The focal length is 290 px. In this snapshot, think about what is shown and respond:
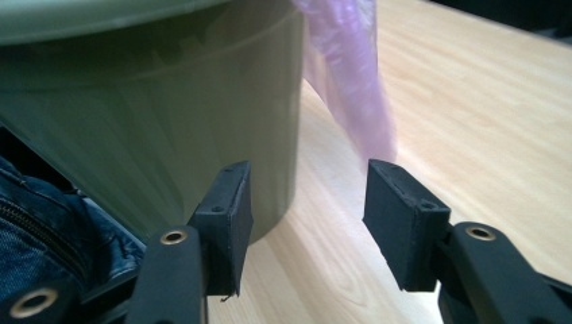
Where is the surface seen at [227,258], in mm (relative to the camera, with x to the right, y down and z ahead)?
(-14, 24, 73)

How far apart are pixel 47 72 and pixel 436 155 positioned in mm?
307

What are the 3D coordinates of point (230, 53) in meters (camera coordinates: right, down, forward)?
(-0.024, -0.048, 0.129)

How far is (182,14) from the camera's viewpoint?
10.4 centimetres

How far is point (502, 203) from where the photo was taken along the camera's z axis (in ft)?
0.828

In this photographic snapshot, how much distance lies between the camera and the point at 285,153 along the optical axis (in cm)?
20.9

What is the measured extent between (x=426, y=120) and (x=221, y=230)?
1.059ft

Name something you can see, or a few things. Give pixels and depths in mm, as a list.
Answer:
- bin wall [154,115]: 133 mm

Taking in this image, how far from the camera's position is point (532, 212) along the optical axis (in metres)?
0.244

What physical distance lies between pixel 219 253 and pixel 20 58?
104 mm

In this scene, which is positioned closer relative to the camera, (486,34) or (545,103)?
(545,103)

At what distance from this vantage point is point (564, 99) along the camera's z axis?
13.52 inches

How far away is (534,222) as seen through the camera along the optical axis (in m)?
0.238

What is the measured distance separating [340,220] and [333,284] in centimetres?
5.5

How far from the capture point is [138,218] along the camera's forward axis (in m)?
0.188

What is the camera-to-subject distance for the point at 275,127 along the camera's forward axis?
0.182 metres

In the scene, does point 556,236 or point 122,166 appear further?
point 556,236

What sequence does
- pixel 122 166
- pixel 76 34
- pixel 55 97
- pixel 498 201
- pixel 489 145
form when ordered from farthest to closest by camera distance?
1. pixel 489 145
2. pixel 498 201
3. pixel 122 166
4. pixel 55 97
5. pixel 76 34
